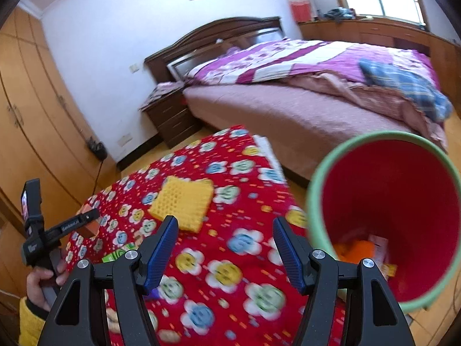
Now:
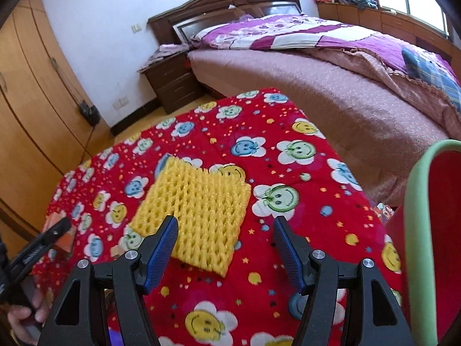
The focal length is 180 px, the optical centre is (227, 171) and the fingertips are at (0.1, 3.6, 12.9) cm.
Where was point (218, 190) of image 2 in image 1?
[195, 190]
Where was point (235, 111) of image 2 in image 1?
[211, 146]
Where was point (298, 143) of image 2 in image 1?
[244, 161]
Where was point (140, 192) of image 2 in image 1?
[152, 201]
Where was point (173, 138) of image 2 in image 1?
[172, 167]
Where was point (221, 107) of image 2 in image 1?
[203, 143]
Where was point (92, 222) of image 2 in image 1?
[118, 224]
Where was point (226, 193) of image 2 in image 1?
[199, 191]
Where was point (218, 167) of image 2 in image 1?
[198, 180]
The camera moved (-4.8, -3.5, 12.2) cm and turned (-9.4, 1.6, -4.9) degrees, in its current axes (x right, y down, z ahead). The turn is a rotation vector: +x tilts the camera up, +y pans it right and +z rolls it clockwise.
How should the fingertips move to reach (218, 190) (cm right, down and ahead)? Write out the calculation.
In image 1: (195, 190)
Lens distortion: small
Corrected for the turn = (195, 190) rotated by (9.4, -1.6, 4.9) degrees = (190, 157)
Shift in y = 157 - 190 = -33 px
Pixels from centre = 157 - 171 = -14 px
Depth = (focal length * move down - pixels from centre * move ahead) / shift = (180 * (-3.5) - (-14) * 12.2) / (-33) = (-630 - (-170.8)) / (-33) = -459.2 / (-33) = 13.9 cm
Right of the camera = (x - centre x) * depth / focal length = (218 - 227) * 13.9 / 180 = -0.7 cm
Down from the camera = (y - centre y) * depth / focal length = (190 - 171) * 13.9 / 180 = 1.5 cm
Offset = (right, down, depth) - fingertips = (-0.7, 1.5, 13.9) - (0.1, 3.6, 12.9) = (-0.8, -2.1, 1.0) cm
Between the fingers? no
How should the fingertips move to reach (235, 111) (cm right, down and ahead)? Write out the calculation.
In image 1: (211, 146)
Lens distortion: small
Corrected for the turn = (211, 146) rotated by (9.4, -1.6, 4.9) degrees = (209, 113)
Shift in x = 209 - 235 = -26 px
Pixels from centre = 209 - 227 = -18 px
Depth = (focal length * move right - pixels from centre * move ahead) / shift = (180 * (-4.8) - (-18) * 12.2) / (-26) = (-864 - (-219.6)) / (-26) = -644.4 / (-26) = 24.8 cm
Right of the camera ≈ 1.1 cm
Down from the camera ≈ -8.6 cm
Offset = (right, down, depth) - fingertips = (1.1, -8.6, 24.8) - (0.1, 3.6, 12.9) = (1.0, -12.2, 11.9) cm
Between the fingers? no
